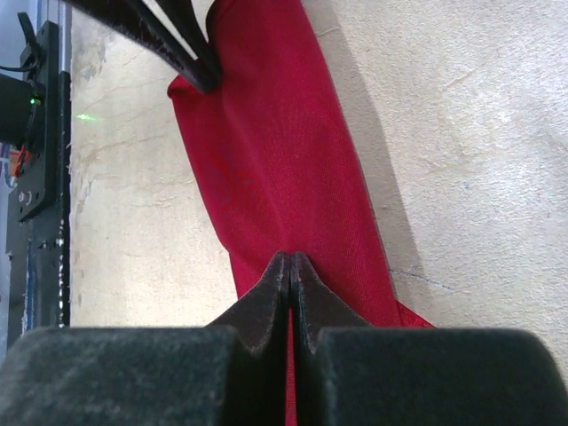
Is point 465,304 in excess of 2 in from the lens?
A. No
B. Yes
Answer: B.
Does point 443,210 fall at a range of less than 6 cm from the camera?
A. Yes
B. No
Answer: B.
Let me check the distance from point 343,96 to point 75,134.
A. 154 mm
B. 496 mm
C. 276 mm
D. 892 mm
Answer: C.
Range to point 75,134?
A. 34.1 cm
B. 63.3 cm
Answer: A.
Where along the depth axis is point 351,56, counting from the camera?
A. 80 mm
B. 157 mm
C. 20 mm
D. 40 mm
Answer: B.
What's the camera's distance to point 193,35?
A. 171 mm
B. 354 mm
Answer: A.
